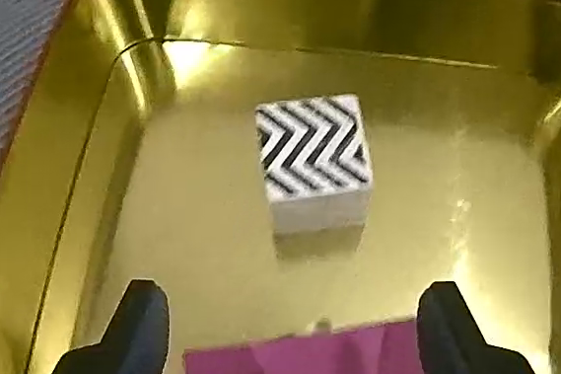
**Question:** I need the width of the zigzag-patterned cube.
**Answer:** ~0.030 meters.

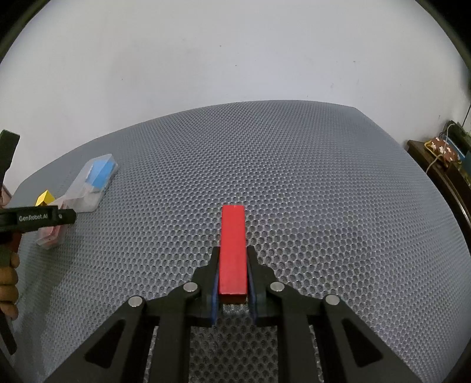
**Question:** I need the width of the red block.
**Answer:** ~0.015 meters.

